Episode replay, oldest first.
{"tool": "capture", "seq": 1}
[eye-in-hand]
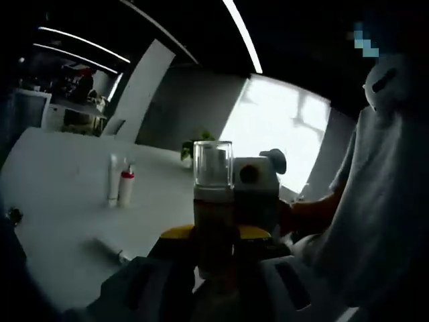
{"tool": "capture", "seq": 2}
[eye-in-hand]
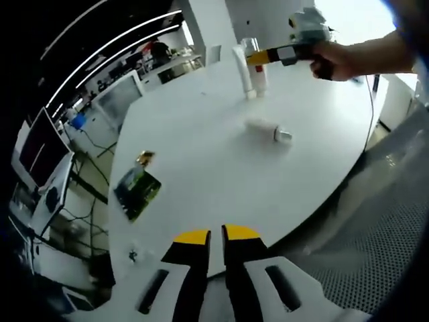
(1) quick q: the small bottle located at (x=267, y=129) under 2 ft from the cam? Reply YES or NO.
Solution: YES
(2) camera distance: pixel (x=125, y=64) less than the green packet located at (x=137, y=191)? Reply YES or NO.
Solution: NO
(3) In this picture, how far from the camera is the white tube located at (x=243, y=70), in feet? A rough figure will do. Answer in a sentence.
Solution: Its depth is about 1 ft.
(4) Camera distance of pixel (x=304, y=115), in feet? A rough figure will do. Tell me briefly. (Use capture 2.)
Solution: 1 ft.
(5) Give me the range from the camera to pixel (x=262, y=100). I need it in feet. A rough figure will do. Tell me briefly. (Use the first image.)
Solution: About 8 ft from the camera.
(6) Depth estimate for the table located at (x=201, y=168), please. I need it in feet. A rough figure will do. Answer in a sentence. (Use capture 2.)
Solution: It's 1 ft away.
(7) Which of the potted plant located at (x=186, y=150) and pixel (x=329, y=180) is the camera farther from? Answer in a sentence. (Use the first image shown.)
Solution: Pixel (x=329, y=180), it's more distant.
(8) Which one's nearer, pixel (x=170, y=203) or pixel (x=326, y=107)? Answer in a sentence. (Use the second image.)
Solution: Pixel (x=170, y=203) is closer to the camera.
